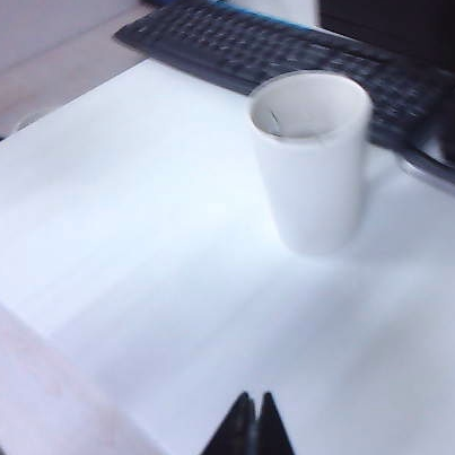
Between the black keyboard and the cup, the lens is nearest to the cup.
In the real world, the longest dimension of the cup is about 14 cm.
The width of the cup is 7 cm.
